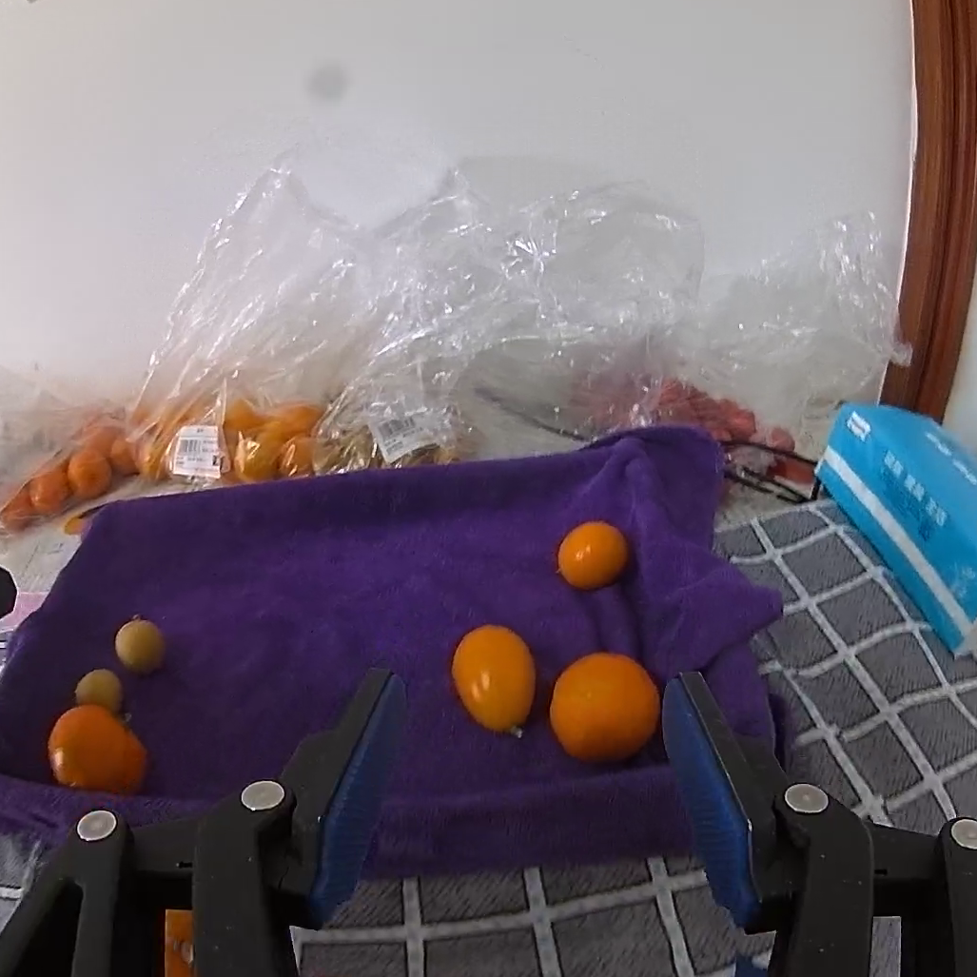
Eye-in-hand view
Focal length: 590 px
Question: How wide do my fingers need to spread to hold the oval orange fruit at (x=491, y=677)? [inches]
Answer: 1.3 inches

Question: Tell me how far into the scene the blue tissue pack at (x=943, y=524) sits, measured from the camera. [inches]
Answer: 9.4 inches

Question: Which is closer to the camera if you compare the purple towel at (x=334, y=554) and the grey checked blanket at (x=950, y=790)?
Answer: the grey checked blanket

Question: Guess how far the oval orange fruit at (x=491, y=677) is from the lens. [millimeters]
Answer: 216 millimeters

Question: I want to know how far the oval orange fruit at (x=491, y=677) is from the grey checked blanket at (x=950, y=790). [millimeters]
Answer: 193 millimeters

